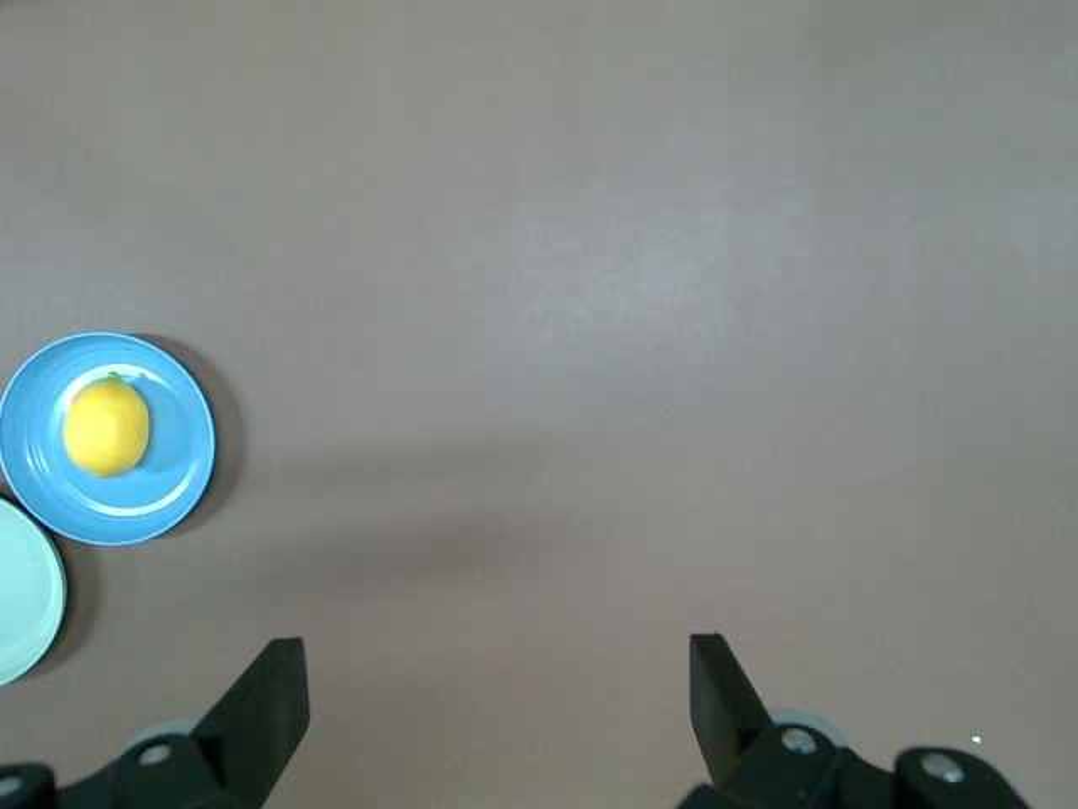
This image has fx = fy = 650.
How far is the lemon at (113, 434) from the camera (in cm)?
54.0
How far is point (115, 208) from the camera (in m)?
0.60
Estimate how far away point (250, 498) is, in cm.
63.1
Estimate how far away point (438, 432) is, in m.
0.62
